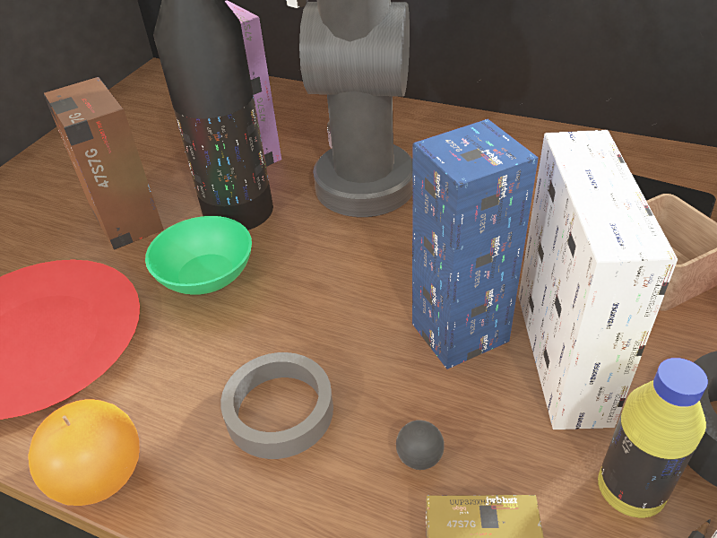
For pixel <360, 202> versus pixel <175, 284>, closer to the camera is pixel <175, 284>.
In this image, the depth of pixel <145, 228> is roughly 78.3 centimeters.
The camera sees the box @ <105, 160> at a depth of 70.8 centimeters.
